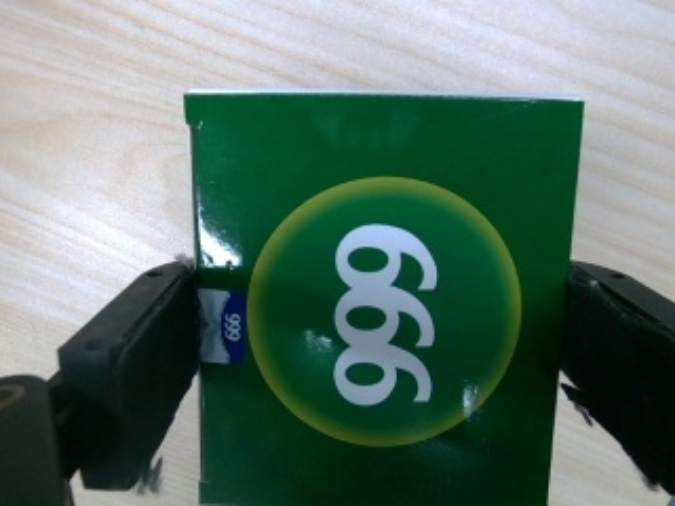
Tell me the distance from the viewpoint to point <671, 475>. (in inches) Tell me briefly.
Estimated at 2.6 inches.

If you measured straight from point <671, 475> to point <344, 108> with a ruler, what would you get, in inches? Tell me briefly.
It comes to 2.9 inches.

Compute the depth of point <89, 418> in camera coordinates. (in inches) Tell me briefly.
Around 2.5 inches.

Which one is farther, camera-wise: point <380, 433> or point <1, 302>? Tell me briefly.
Point <1, 302>.

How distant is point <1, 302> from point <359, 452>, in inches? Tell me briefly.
I'd say 6.0 inches.

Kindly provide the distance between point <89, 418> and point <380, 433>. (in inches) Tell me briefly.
My estimate is 2.0 inches.

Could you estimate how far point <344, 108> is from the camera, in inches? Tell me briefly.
It's 3.0 inches away.

